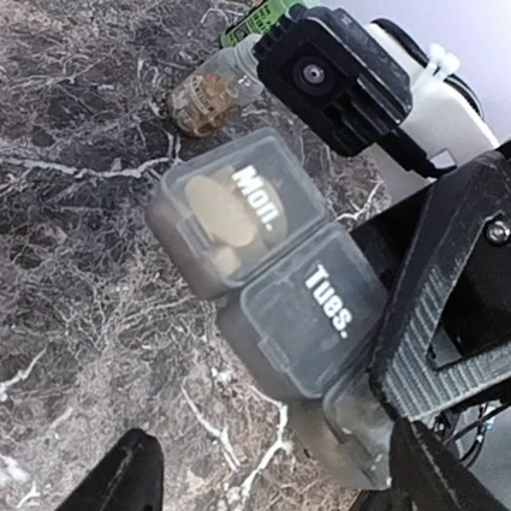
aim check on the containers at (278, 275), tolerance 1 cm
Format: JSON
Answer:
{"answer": false}
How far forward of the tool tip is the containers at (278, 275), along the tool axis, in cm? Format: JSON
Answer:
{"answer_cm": 2.5}
